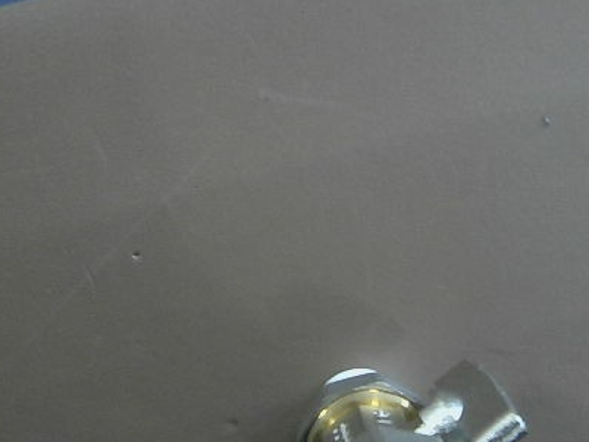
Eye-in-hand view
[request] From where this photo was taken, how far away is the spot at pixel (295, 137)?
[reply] 22.9 cm
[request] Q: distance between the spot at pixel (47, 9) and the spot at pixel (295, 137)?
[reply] 9.3 cm
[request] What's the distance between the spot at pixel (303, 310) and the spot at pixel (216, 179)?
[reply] 5.3 cm
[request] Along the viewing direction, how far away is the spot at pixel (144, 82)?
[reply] 23.2 cm
